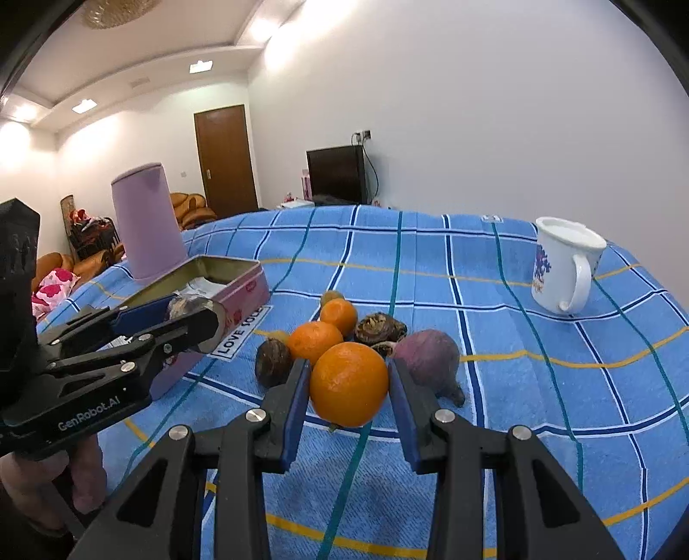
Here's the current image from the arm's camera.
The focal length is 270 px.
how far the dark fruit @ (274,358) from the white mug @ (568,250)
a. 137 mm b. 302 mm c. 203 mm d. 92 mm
b
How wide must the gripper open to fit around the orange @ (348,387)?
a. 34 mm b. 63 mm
a
